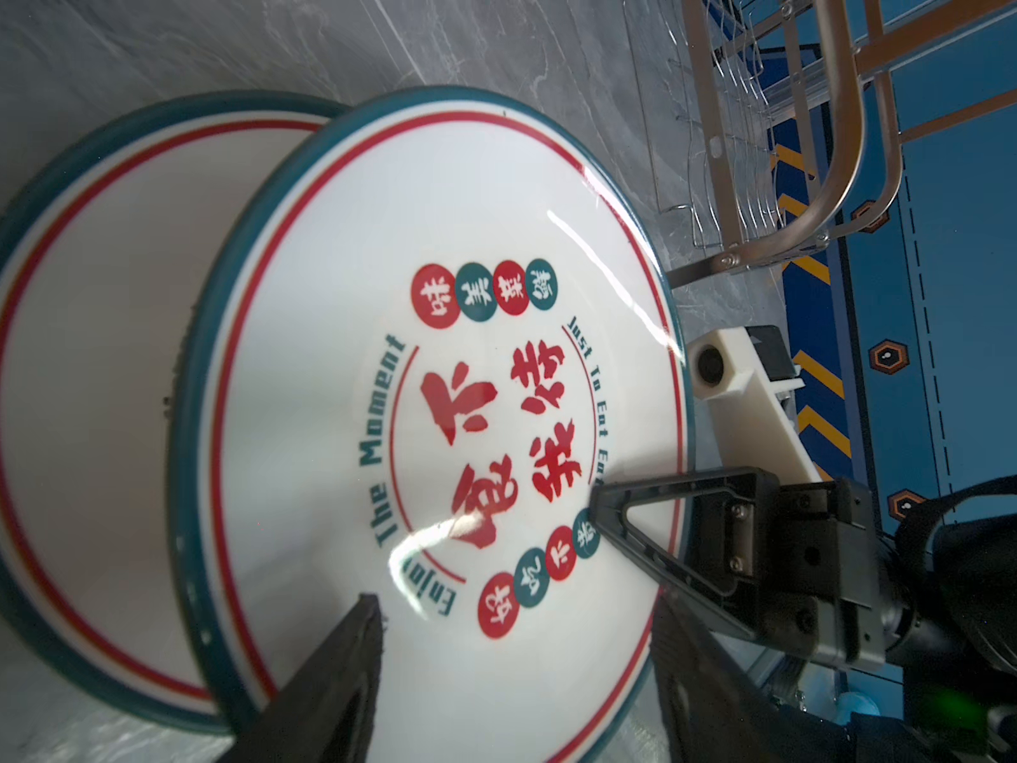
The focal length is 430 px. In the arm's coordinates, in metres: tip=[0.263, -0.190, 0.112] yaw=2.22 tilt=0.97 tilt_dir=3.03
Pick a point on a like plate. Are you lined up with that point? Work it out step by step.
Like plate: pixel (76, 397)
Where the gripper would land, going straight down: (421, 578)
Gap right in the picture: about -0.076 m
Gap up in the picture: about 0.047 m
Picture right, in the arm's axes = (cos(yaw), sin(yaw)) = (cos(2.22), sin(2.22)) = (-0.605, 0.797)
Picture up, in the arm's axes = (-sin(yaw), cos(yaw)) = (-0.797, -0.605)
Move = gap right * picture right + gap up * picture up = -0.076 * (-0.605, 0.797) + 0.047 * (-0.797, -0.605) = (0.009, -0.089) m
Target = tip + move = (0.263, -0.190) + (0.009, -0.089) = (0.272, -0.279) m
Distance to move = sqrt(0.009^2 + (-0.089)^2) = 0.089 m
Lined up (within 0.02 m)? 0.089 >= 0.02, so no
